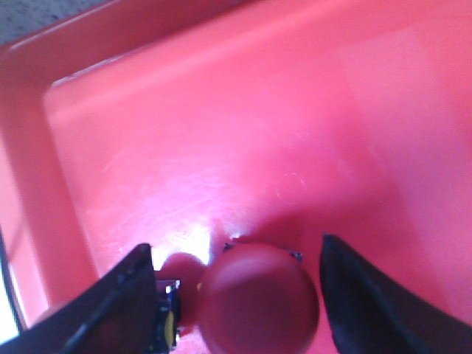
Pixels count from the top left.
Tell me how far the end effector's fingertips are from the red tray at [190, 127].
103 mm.
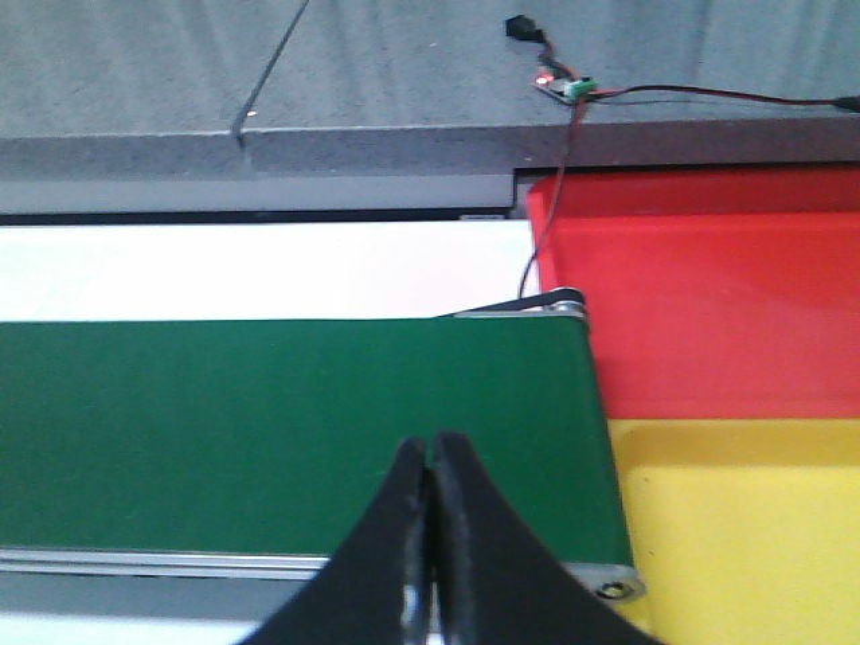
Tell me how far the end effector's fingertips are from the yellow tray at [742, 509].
316 mm.
